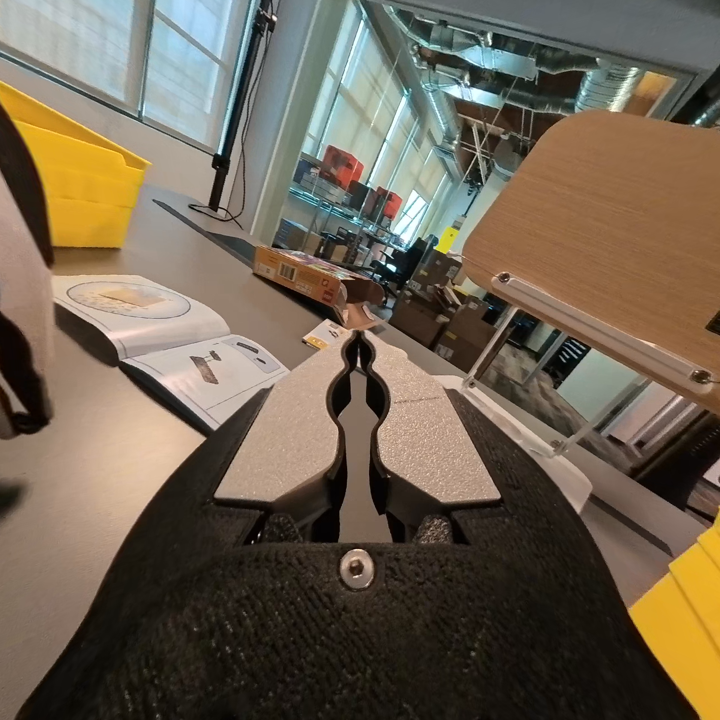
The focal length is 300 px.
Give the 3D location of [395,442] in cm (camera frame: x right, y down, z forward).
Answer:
(0.9, 2.1, 7.8)

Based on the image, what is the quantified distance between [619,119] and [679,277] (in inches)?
7.66

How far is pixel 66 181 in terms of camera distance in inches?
10.77

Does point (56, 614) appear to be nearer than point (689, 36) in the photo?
Yes

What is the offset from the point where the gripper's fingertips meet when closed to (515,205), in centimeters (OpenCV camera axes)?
(19.2, -17.7, 22.0)

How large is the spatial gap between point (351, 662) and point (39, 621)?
0.13 m

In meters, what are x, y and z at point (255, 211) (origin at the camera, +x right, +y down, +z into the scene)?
(-1.096, -1.563, 3.183)

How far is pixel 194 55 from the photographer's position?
8.117ft

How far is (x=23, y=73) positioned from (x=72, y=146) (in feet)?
9.21

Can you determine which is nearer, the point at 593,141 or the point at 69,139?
the point at 69,139

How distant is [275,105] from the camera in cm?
286.0

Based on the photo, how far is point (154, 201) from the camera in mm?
593

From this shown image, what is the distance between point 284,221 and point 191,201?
131.97 inches

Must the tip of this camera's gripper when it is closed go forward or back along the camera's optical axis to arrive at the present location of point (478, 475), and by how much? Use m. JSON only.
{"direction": "back", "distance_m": 0.083}

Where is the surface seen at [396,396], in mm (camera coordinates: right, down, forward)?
(11, 11, 93)

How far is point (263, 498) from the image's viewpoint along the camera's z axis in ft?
0.21

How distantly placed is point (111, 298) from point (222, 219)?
0.56m

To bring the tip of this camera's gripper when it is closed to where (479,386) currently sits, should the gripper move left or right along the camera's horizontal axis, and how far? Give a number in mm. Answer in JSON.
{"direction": "right", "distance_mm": 209}

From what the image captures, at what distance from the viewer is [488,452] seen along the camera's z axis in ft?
0.25

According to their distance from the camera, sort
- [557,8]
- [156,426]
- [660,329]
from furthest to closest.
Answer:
[557,8] > [660,329] > [156,426]

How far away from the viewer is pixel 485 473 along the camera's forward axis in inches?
2.77

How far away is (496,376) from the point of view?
11.942ft

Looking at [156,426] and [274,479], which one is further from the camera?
[156,426]

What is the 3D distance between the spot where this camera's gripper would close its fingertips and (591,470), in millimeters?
457

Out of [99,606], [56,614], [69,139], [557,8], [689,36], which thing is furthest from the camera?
[557,8]

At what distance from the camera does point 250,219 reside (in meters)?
3.24

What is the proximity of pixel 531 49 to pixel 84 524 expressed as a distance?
4.07 m
